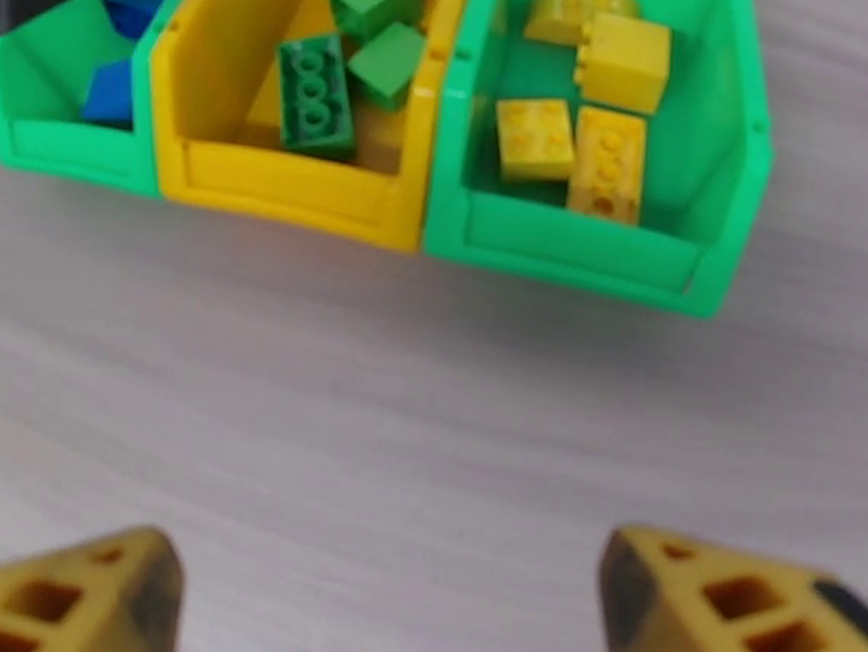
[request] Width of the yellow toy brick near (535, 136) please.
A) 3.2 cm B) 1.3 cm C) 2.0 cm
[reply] A)
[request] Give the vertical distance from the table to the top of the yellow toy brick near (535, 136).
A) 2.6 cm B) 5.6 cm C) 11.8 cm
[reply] A)
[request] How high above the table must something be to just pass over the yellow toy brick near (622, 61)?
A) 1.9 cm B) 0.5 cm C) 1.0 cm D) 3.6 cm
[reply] D)
